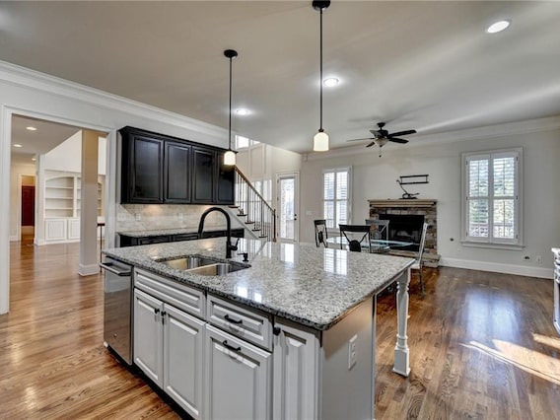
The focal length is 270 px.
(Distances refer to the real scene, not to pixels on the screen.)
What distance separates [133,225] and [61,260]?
10.6ft

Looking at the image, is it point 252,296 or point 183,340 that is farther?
point 183,340

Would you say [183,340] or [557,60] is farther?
[557,60]

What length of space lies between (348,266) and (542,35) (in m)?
2.92

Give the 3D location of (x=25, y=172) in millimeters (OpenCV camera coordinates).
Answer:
(-9026, -1344, 9883)

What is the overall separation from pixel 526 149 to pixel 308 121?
412cm

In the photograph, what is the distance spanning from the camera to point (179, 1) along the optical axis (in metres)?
2.17

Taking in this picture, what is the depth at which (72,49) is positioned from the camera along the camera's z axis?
2866mm

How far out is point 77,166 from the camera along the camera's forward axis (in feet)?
30.8

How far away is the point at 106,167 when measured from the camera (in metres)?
4.20

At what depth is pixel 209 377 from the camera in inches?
54.8

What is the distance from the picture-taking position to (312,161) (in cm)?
811

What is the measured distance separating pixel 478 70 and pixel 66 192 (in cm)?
1169

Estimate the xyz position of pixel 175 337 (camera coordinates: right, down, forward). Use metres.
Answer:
(-0.61, 0.74, 1.61)

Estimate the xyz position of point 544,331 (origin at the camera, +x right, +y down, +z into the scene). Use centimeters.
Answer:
(272, 125, 278)

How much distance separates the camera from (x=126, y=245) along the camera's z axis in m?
4.09

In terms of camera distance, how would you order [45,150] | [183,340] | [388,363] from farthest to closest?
[45,150], [388,363], [183,340]

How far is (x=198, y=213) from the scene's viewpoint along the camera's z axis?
537cm

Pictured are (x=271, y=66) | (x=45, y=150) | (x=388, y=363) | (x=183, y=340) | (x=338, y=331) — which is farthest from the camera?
(x=45, y=150)

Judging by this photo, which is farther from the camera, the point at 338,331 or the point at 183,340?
the point at 183,340

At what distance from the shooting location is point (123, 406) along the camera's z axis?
5.73 ft

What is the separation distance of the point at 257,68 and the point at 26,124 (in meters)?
5.03

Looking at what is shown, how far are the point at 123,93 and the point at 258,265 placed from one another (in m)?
3.65
